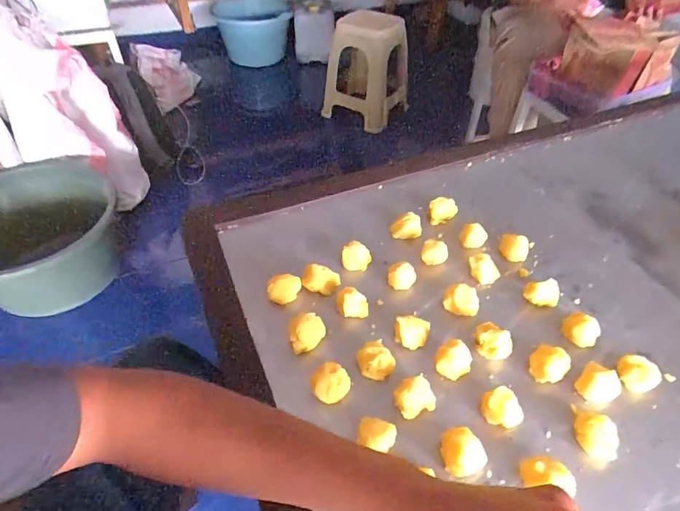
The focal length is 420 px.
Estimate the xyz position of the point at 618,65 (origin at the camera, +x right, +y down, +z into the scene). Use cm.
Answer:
(70.6, -48.0, 103.3)

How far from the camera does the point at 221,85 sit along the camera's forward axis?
212.4 centimetres

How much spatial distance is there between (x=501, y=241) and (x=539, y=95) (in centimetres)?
88.5

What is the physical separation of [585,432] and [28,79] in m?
1.524

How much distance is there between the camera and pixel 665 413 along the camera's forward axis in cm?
36.1

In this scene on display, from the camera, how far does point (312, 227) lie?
19.57 inches

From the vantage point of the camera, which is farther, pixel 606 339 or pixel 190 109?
pixel 190 109

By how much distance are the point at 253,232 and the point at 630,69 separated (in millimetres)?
1093

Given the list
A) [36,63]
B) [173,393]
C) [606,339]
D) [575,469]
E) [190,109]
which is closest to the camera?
[173,393]

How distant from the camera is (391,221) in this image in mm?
529

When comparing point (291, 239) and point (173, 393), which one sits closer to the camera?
point (173, 393)

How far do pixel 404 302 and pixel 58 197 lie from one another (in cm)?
134.2

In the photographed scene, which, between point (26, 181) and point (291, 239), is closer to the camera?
point (291, 239)

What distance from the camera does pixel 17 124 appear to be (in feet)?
4.225

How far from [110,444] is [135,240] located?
1.323 meters

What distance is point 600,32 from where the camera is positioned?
101.1cm

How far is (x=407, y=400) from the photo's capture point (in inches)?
13.88

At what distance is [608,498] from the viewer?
31.9 centimetres

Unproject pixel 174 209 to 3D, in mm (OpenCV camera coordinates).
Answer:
(-625, -175, 1611)

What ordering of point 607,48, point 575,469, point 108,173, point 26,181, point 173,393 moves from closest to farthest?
point 173,393, point 575,469, point 607,48, point 26,181, point 108,173

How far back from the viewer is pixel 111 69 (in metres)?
1.519

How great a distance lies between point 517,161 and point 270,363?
0.458m

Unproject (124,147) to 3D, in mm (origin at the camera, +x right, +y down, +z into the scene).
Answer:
(-760, -383, 1513)
